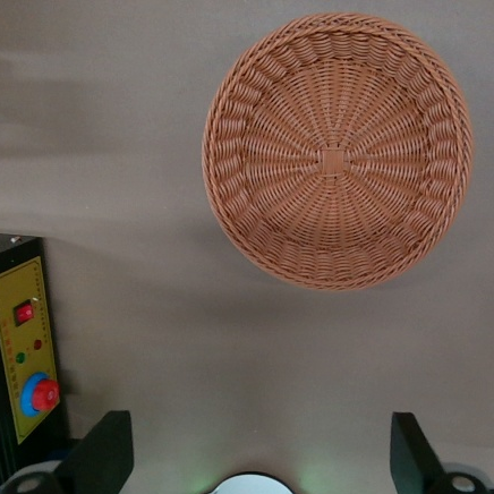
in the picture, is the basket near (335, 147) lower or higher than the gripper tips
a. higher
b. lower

a.

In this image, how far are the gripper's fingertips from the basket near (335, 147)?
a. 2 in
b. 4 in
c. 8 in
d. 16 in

d.

